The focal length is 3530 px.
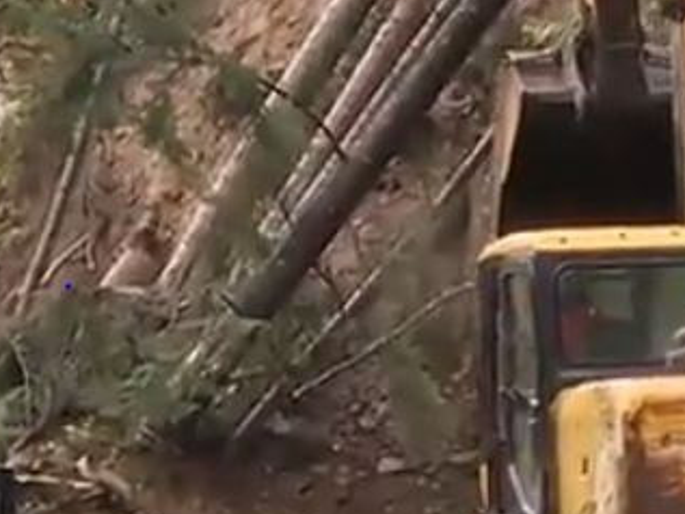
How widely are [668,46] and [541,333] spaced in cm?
260

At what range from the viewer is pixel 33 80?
24373 millimetres

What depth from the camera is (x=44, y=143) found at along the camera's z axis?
2436cm

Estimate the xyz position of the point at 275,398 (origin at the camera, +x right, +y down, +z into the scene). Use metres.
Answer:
(-0.49, 1.03, 25.66)

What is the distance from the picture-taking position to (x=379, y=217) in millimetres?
28568

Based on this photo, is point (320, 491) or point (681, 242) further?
point (320, 491)

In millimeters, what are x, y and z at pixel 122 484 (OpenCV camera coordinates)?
(-1571, 1625, 25145)

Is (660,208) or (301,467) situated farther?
(301,467)

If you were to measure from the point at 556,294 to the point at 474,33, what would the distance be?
9.05 metres

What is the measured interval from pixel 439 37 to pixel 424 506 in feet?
11.3

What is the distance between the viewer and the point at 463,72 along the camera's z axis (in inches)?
1076

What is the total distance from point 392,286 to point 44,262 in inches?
151

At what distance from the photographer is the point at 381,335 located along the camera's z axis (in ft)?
84.3

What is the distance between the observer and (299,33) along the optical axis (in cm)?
3402

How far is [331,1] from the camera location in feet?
99.4

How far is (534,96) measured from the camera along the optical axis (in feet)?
62.0

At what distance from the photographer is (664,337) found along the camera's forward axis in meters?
16.9

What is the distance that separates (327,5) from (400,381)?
7.29 metres

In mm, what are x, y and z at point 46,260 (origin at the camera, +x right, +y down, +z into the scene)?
(-2418, 27, 28798)

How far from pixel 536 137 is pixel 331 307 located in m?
6.67
